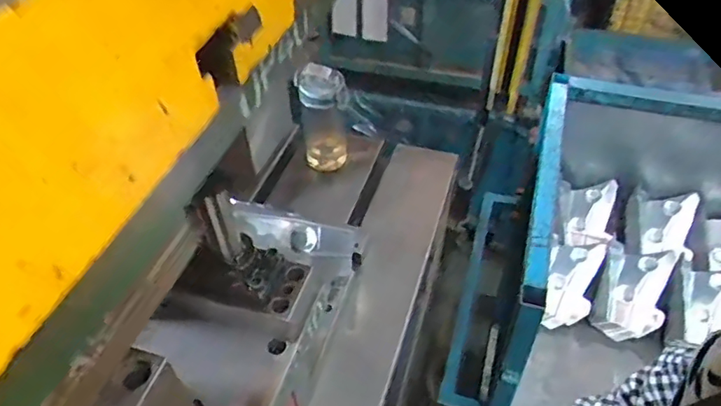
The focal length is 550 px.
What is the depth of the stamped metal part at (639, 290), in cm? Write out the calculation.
Edges: (641, 254), (620, 341)
True size ≈ 19.6 cm
Size in the image = √((641 - 620)² + (341 - 254)²) = 89 px
Depth = focal length · true size / size in the image = 550 · 19.6 / 89 = 121.1 cm
